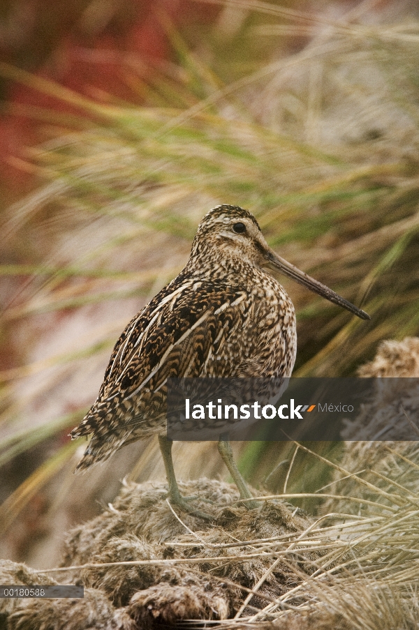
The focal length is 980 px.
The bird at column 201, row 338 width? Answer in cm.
The span of the bird at column 201, row 338 from edge to edge is 8.2cm.

